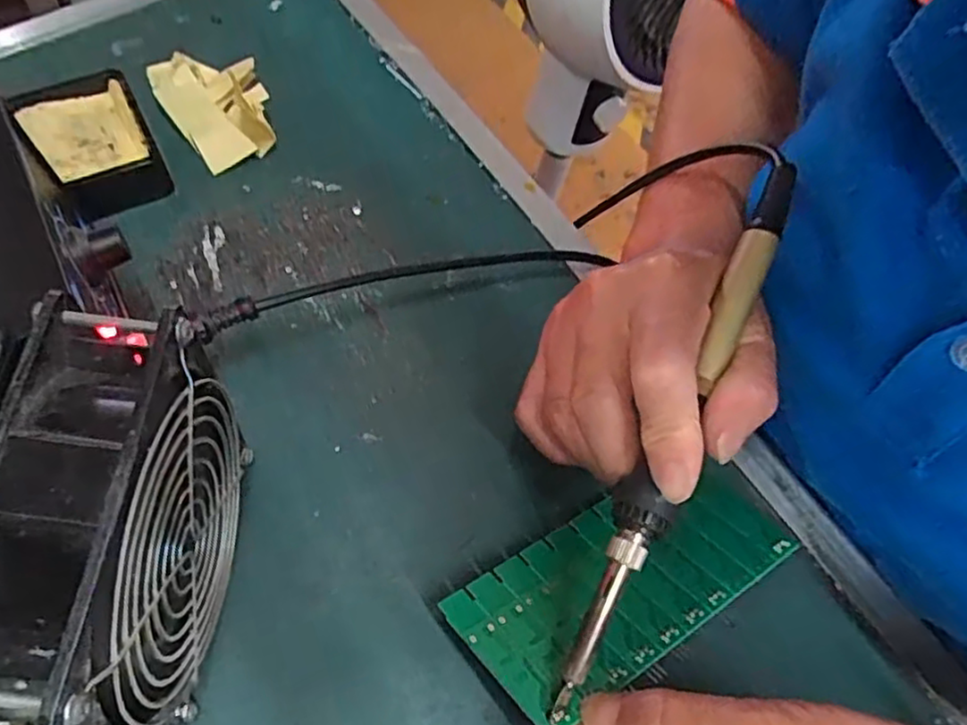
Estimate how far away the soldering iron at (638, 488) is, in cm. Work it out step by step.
Opposite edges: (790, 204), (551, 702)
Actual size across the line of sight: about 19.2 cm
Size in pixels = sqrt((790 - 551)^2 + (702 - 204)^2) = 552 px
Focal length: about 680 px
Depth = focal length * actual size / size in pixels = 680 * 19.2 / 552 = 23.7 cm
